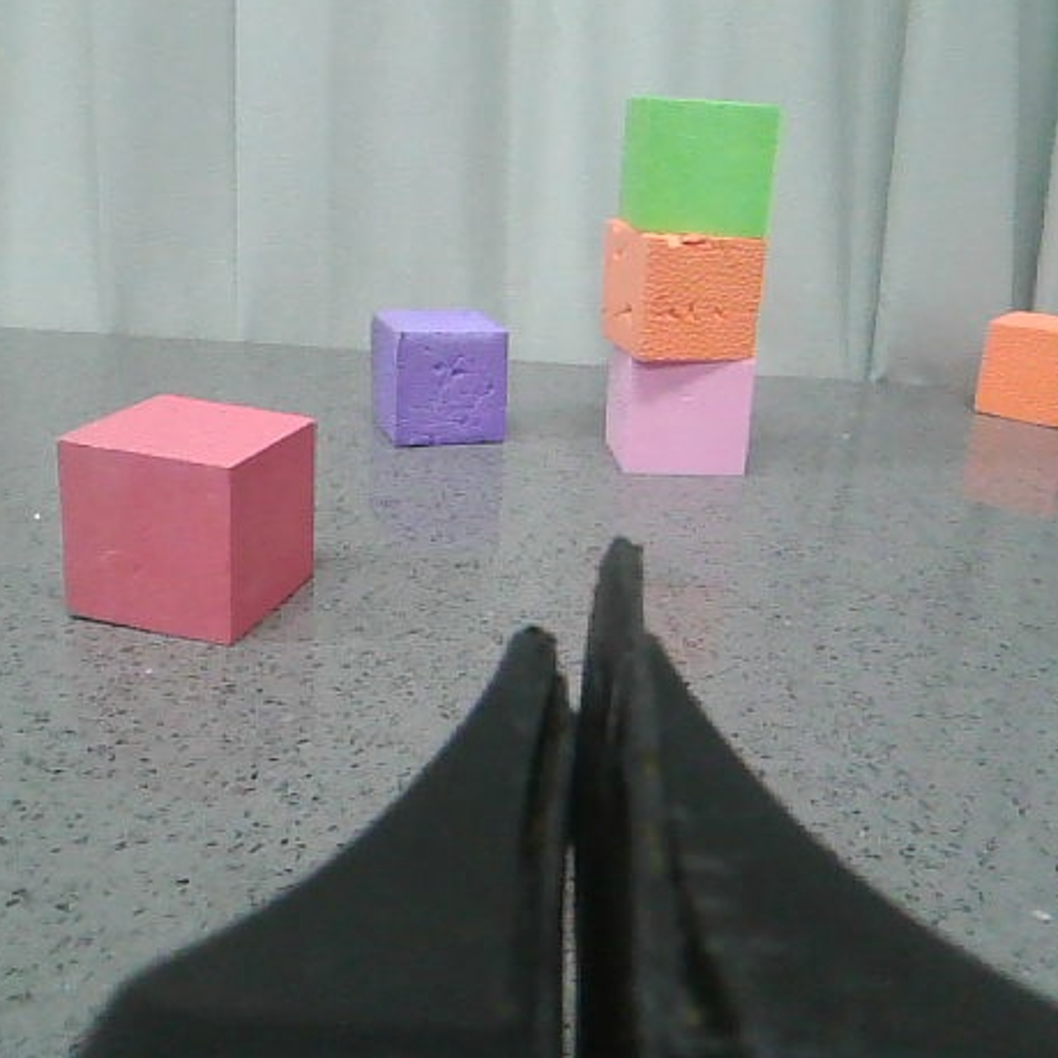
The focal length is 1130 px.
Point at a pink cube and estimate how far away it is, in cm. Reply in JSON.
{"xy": [187, 494], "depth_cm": 35.1}
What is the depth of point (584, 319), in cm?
78.8
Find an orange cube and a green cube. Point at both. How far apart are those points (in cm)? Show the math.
Orange cube: at (1043, 365), depth ~ 70.1 cm
Green cube: at (699, 157), depth ~ 51.7 cm
Gap across the image ~ 24.2 cm
Depth gap = 70.1 - 51.7 = 18.4 cm
Straight-line distance = sqrt(gap across the image**2 + depth gap**2) = sqrt(24.2**2 + 18.4**2) = 30.4 cm
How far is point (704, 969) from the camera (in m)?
0.06
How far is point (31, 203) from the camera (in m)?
0.76
